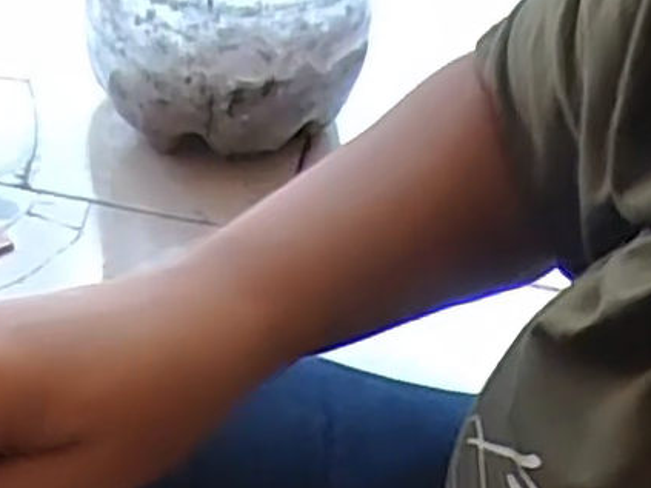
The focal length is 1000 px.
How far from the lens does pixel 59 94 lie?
1109 millimetres

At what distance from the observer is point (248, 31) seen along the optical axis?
2.620ft

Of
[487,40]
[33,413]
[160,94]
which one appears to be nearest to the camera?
[33,413]

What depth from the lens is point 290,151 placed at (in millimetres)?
878

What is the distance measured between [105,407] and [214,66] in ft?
1.944

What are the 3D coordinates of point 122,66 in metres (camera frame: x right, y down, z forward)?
(-0.169, -0.146, 0.829)

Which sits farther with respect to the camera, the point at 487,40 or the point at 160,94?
the point at 160,94

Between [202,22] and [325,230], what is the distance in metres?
0.505

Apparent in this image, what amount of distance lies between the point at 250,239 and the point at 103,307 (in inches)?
2.26

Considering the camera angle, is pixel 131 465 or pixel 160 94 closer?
pixel 131 465

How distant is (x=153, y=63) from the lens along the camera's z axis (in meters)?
0.805

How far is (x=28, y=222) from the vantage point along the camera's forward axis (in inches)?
31.46

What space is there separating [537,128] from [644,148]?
0.272 ft

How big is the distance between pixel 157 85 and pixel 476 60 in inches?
18.62

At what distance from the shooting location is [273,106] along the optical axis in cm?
83.1

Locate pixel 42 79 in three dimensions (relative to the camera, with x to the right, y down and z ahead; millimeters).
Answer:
(-310, -181, 1086)

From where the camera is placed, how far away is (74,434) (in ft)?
0.802

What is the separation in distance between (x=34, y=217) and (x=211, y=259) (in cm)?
55.2

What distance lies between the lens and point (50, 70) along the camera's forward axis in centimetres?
107.1

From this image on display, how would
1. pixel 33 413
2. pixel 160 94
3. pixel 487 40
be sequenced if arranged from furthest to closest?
1. pixel 160 94
2. pixel 487 40
3. pixel 33 413

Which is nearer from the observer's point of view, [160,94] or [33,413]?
[33,413]

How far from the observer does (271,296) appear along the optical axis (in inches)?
11.46

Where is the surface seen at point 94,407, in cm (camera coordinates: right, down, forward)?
(-5.8, 4.1, 24.6)
